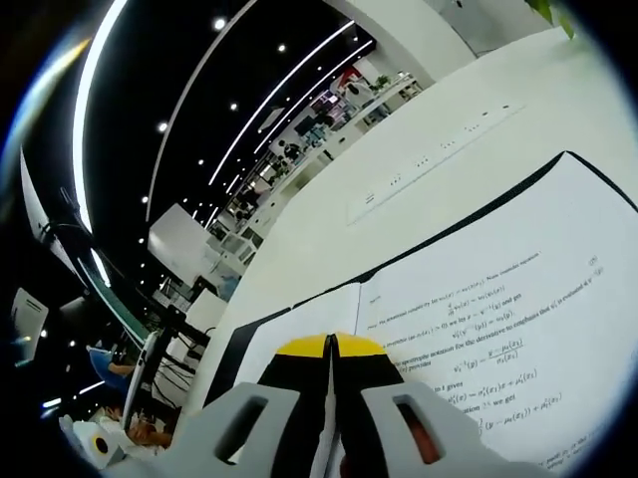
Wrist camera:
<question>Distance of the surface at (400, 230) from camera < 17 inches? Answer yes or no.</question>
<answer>Yes.</answer>
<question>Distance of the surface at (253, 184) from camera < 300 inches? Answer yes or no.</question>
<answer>Yes.</answer>
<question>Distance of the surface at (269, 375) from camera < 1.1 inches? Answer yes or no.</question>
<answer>No.</answer>
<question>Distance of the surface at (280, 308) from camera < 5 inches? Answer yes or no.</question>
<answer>No.</answer>
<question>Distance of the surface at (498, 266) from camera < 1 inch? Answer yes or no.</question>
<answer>No.</answer>
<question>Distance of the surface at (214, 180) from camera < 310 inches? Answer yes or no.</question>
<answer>Yes.</answer>
